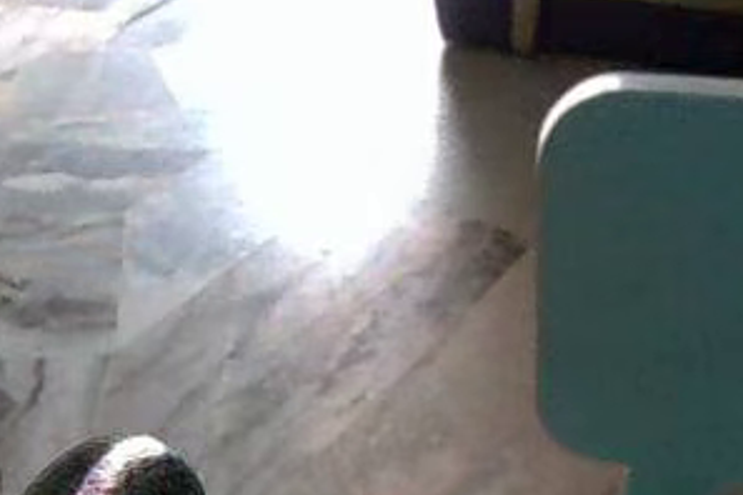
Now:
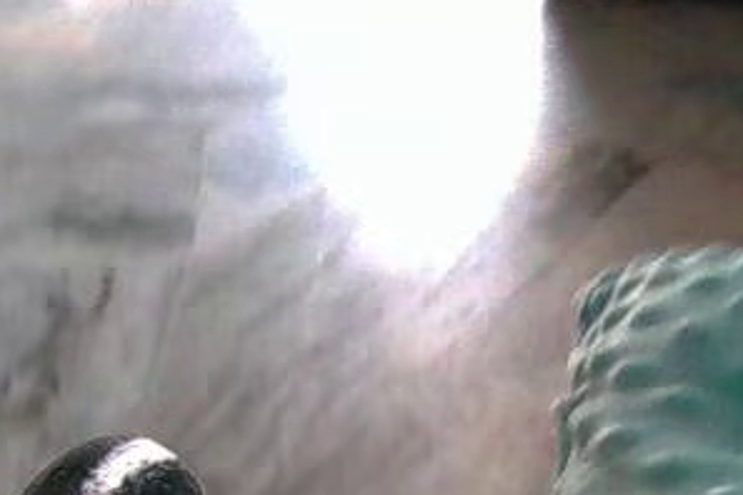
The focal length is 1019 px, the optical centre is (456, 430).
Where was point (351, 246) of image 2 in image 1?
[258, 334]
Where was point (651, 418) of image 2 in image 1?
out of view
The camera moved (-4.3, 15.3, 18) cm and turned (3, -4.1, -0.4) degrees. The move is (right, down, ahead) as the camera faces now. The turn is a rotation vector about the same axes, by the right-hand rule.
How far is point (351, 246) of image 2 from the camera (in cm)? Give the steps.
Match in image 1: (258, 334)
Lens distortion: small
Without the rotation = (258, 334) rotated by (-3, 4.1, 0.4) degrees = (334, 387)
Parallax in y = 387 - 246 = 141 px
Pixels from centre = 387 - 430 = -43 px
Depth = (focal length * move down - pixels from centre * move ahead) / parallax = (1019 * 15.3 - (-43) * 18) / 141 = (15590.7 - (-774)) / 141 = 16364.7 / 141 = 116.1 cm
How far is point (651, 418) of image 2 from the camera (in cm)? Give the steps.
Match in image 1: out of view, so can't triangulate
Depth by eye ≈ 26.3 cm
